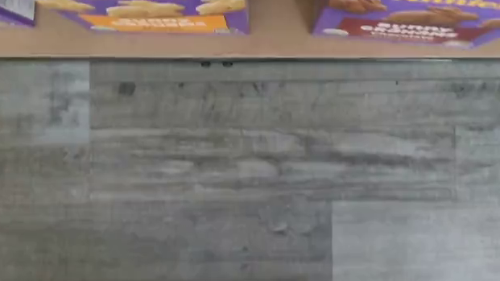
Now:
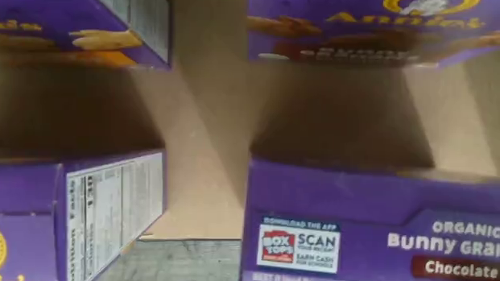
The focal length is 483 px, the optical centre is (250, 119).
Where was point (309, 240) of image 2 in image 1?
out of view
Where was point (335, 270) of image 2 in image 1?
out of view
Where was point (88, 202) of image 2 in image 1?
out of view
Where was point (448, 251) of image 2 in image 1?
out of view
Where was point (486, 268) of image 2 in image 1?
out of view
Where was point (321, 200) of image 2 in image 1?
out of view
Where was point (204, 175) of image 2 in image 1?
[279, 5]
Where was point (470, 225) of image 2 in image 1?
out of view
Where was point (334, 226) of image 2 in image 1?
out of view
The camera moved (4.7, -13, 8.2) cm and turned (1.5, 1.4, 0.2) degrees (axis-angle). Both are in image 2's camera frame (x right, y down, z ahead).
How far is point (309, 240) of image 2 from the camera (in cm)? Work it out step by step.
In image 1: out of view, so can't triangulate
Estimated depth ≈ 14.9 cm
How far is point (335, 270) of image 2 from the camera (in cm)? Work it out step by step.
In image 1: out of view, so can't triangulate
Estimated depth ≈ 14.9 cm
